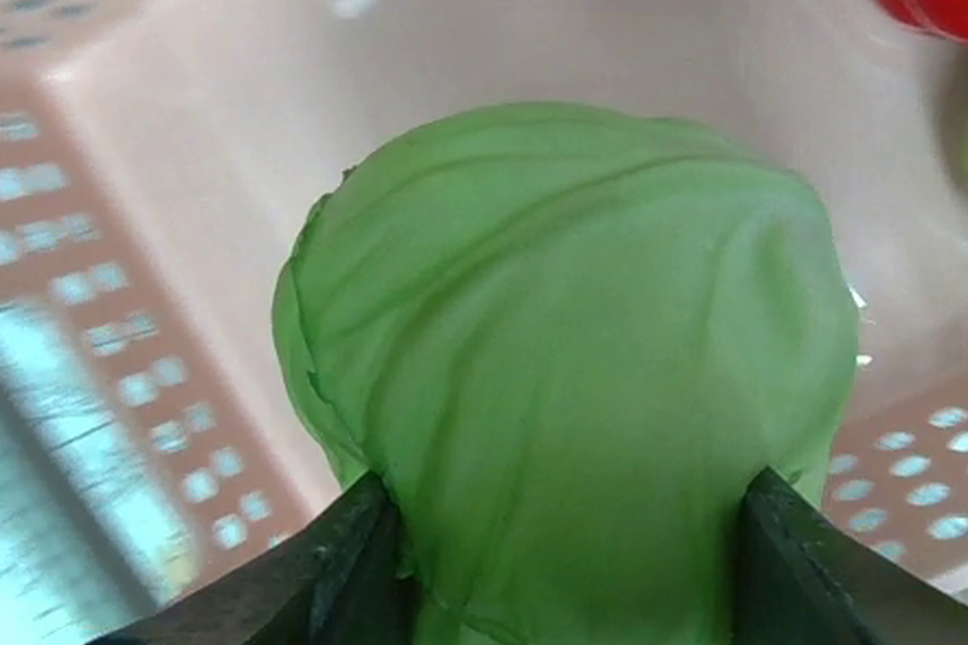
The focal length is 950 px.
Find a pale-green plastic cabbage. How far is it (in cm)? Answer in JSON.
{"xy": [565, 317], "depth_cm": 11.5}
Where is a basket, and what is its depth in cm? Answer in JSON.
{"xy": [93, 64], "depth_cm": 25.7}
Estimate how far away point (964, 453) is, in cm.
22.3
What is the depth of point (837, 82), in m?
0.24
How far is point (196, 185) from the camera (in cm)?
26.6
